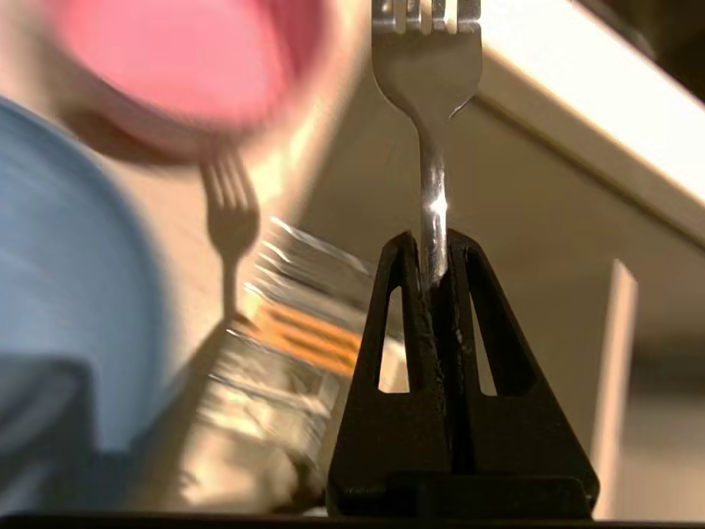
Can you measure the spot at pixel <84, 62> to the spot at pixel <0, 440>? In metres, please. About 0.167 m.
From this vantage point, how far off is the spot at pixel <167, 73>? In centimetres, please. Roughly 24.2 cm from the viewpoint.
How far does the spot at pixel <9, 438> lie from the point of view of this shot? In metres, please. It's 0.188 m away.
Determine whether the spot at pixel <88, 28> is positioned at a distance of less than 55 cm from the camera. Yes
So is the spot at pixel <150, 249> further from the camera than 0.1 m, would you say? Yes
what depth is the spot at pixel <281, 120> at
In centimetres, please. Depth: 25.6 cm.
